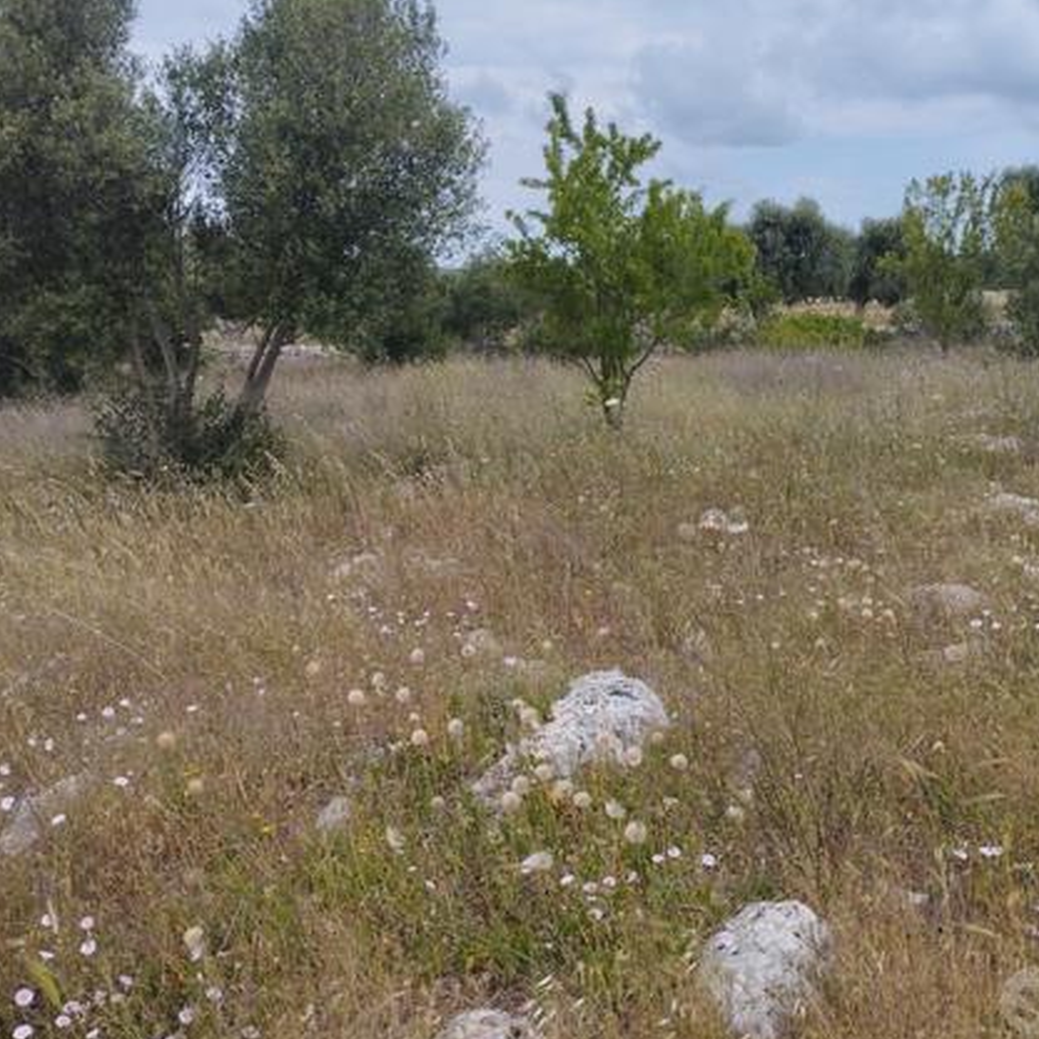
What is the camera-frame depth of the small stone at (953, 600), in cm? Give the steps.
Edge pixels: (910, 598), (986, 602)
Physical size across the view ≈ 34.5 cm
Apparent size = √((986 − 910)² + (602 − 598)²) = 76 px
Focal length ≈ 1090 px
Depth = focal length × physical size / apparent size = 1090 × 34.5 / 76 = 494.8 cm
